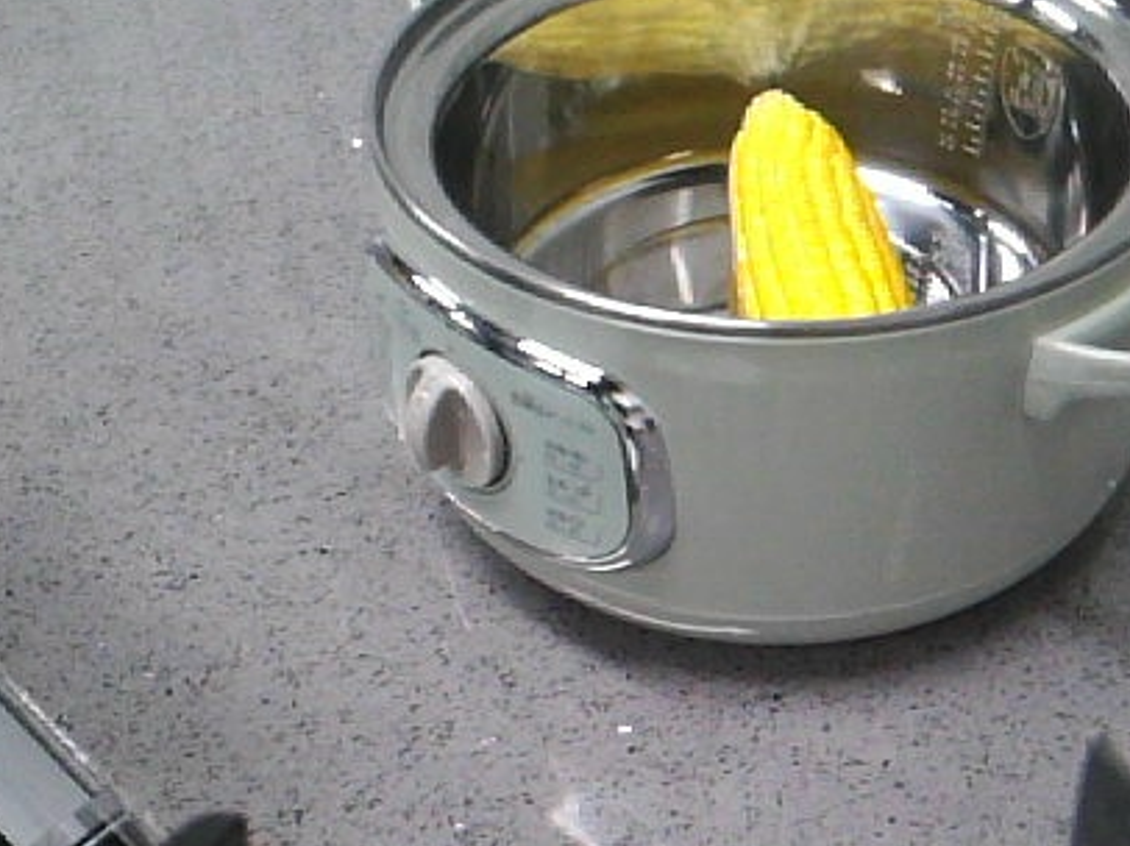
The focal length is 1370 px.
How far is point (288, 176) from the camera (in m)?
0.620
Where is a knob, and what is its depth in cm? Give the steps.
Location: (455, 432)
Edges: (407, 384), (500, 476)
Size in pixels = sqrt((500 - 407)**2 + (476 - 384)**2) = 131 px
True size ~ 3.6 cm
Depth = focal length * true size / size in pixels = 1370 * 3.6 / 131 = 37.6 cm
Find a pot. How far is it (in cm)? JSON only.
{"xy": [713, 474], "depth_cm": 34.7}
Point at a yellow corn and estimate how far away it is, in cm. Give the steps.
Location: (805, 224)
Edges: (730, 208), (874, 199)
Size in pixels = sqrt((874 - 730)**2 + (208 - 199)**2) = 144 px
True size ~ 4.6 cm
Depth = focal length * true size / size in pixels = 1370 * 4.6 / 144 = 43.8 cm
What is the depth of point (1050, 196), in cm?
43.9
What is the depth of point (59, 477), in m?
0.489
